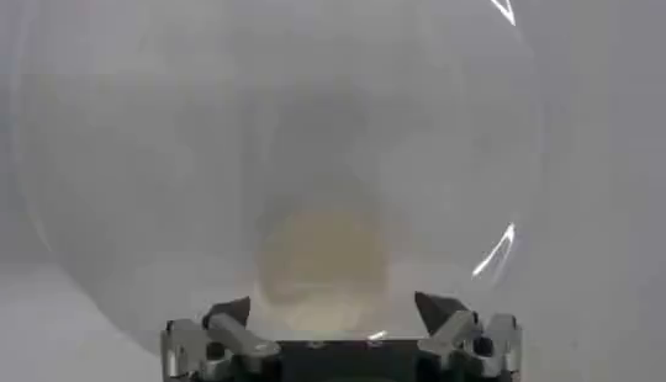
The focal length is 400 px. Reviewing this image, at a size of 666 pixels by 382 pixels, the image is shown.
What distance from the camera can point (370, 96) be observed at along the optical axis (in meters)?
0.26

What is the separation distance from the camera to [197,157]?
0.23 meters

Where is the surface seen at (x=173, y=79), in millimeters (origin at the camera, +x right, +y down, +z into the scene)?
(-89, -62, 222)

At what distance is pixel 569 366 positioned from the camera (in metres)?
0.32

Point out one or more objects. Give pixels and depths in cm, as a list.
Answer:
- bun (323, 271): 25.1 cm

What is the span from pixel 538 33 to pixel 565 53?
30mm

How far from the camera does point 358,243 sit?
259 mm

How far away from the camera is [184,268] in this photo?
0.23 metres

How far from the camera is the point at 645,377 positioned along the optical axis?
35.1 cm

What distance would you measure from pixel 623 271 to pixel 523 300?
10.6 cm

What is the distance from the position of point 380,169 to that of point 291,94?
0.07 meters

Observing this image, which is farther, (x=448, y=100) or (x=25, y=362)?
(x=448, y=100)

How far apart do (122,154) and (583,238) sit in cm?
33.9

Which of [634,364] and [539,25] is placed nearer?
[539,25]

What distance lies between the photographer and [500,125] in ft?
0.93

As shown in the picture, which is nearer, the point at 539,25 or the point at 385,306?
the point at 385,306

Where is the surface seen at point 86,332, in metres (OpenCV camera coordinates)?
(-0.136, 0.078, 0.211)

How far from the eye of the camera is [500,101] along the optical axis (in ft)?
0.93
